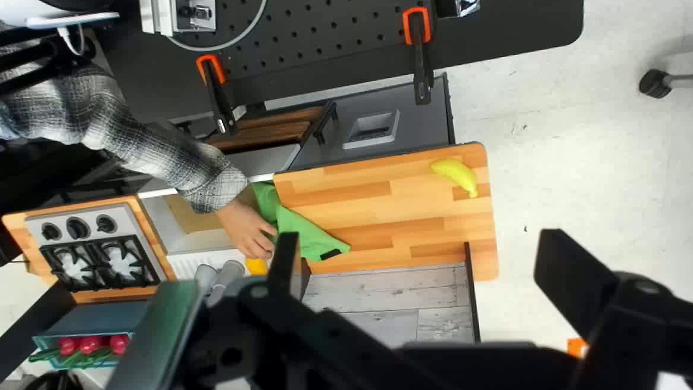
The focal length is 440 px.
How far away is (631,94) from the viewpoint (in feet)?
3.890

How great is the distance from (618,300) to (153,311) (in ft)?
0.375

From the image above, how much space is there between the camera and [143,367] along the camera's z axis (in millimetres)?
86

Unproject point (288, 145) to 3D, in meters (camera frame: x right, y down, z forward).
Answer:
(-0.132, -0.112, 0.992)

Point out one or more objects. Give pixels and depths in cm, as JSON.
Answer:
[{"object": "sink", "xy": [199, 240], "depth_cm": 106.0}, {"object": "pegboard table", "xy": [335, 66], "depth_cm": 56.1}]

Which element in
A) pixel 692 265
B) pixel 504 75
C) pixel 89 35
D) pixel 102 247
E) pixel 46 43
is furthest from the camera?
pixel 692 265

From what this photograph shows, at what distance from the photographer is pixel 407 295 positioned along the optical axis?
80.0 cm

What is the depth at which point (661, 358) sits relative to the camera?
8.4 cm

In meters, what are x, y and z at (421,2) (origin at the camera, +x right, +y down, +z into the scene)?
(0.086, -0.222, 0.506)

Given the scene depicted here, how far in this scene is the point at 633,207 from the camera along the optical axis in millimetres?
1342

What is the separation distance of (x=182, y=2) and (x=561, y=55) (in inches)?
39.77

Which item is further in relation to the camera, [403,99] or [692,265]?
[692,265]

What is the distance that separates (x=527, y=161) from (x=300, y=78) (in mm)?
973

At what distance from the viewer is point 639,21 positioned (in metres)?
1.098

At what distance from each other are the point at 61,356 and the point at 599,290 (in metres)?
1.260

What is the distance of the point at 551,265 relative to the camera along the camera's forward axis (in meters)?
0.150

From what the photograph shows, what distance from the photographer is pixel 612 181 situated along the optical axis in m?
1.313

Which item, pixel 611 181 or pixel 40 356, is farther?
pixel 611 181
